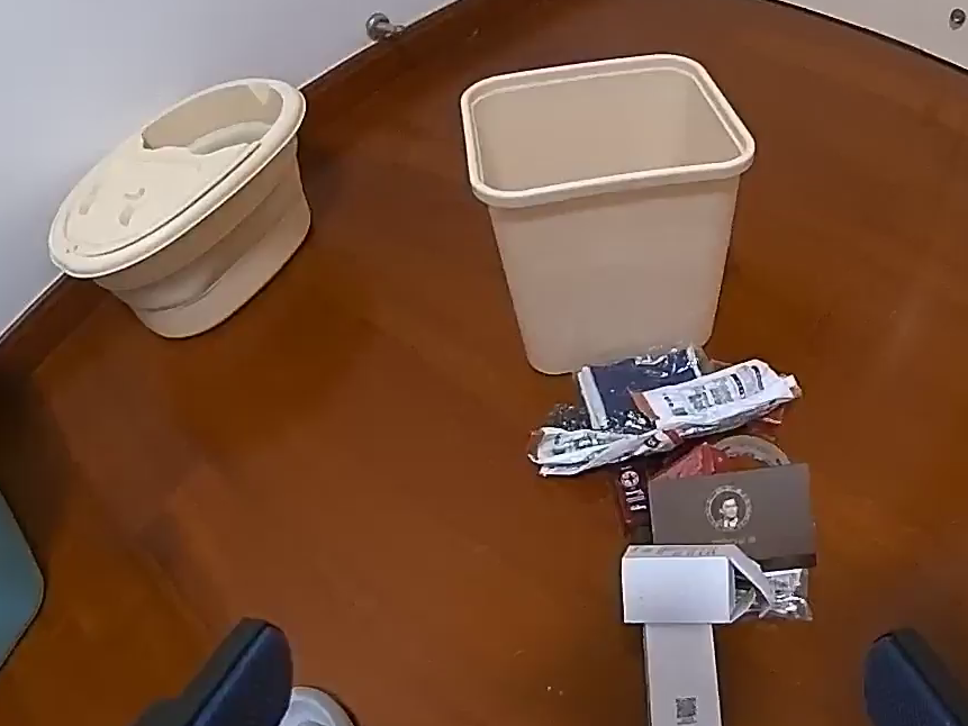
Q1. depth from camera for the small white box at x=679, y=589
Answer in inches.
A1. The small white box at x=679, y=589 sits about 20.4in away.

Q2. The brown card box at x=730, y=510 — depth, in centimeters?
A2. 56.3cm.

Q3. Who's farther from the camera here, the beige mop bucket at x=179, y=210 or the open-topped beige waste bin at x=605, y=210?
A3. The more distant is the beige mop bucket.

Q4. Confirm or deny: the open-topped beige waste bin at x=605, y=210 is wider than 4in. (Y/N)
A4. Y

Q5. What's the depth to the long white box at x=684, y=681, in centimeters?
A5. 50.4cm from the camera.

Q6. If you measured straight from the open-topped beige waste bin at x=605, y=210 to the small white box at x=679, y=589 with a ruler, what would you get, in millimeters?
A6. Somewhere around 306mm.

